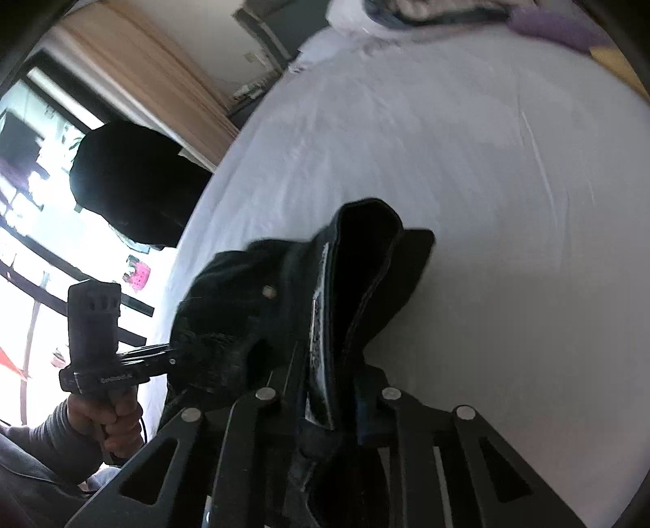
what's the real distance pixel (x=495, y=366) to pixel (x=108, y=291)
(Unit: inches) Answer: 15.7 in
Compute the depth of pixel (x=185, y=238) in camera coordinates. (Unit: inches) Answer: 20.7 in
Out of pixel (x=108, y=291) and pixel (x=144, y=308), which is closer in? Answer: pixel (x=108, y=291)
Pixel (x=413, y=217) is how far from the camera? (Unit: inches) Answer: 8.7 in
How far apart, point to point, are pixel (x=144, y=308) and pixel (x=410, y=432)? (Unit: inches) Answer: 65.7 in
Which object has the greater depth, pixel (x=495, y=366) or pixel (x=276, y=75)? Answer: pixel (x=276, y=75)
